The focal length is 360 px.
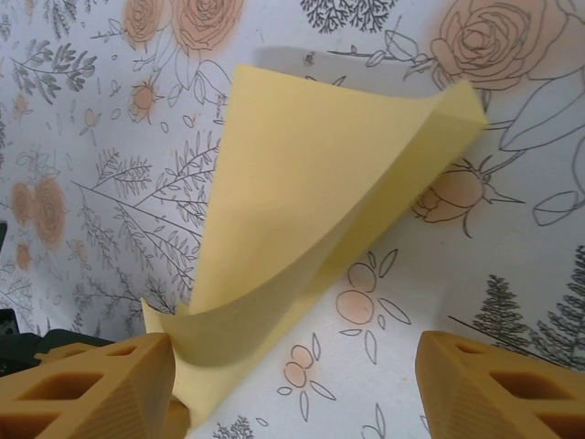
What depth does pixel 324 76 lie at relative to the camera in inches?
4.51

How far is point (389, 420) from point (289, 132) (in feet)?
0.30

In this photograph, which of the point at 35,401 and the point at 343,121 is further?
the point at 343,121

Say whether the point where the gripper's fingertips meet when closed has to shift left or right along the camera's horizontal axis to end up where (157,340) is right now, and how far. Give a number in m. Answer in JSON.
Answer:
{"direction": "left", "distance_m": 0.033}

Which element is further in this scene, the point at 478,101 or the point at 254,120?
the point at 254,120

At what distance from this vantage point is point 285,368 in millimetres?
132

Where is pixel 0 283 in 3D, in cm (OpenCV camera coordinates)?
(-23.5, 5.1, 28.6)

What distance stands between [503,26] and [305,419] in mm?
134

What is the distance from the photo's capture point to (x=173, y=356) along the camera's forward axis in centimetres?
9.5

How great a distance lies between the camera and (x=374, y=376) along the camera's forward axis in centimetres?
11.2

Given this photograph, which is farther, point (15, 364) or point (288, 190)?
point (15, 364)

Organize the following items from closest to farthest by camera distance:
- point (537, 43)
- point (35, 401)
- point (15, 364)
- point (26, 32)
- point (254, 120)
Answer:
point (35, 401), point (537, 43), point (254, 120), point (15, 364), point (26, 32)

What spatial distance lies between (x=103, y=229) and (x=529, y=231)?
0.633 ft

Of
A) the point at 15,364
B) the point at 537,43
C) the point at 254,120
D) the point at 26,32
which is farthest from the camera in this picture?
the point at 26,32

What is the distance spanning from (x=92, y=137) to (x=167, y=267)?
8.8 centimetres

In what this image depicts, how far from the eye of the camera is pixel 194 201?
6.00 inches

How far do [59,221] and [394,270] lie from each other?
0.689 ft

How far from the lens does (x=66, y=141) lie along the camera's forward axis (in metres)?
0.21

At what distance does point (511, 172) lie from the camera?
0.09 metres

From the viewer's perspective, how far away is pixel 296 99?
4.11 inches

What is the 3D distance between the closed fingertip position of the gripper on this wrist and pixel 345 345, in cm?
3.0

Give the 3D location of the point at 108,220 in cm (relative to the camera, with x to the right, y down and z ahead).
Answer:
(-9.9, 0.1, 19.1)

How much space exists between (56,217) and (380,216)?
215mm

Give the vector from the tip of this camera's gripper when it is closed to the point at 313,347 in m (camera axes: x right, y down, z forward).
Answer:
(0.006, 0.010, 0.030)

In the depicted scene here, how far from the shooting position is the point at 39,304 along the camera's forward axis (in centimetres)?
24.8

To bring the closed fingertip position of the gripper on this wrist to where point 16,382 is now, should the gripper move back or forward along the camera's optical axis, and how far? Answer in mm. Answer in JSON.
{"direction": "back", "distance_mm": 27}

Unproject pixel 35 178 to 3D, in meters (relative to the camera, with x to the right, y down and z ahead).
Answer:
(-0.172, -0.027, 0.237)
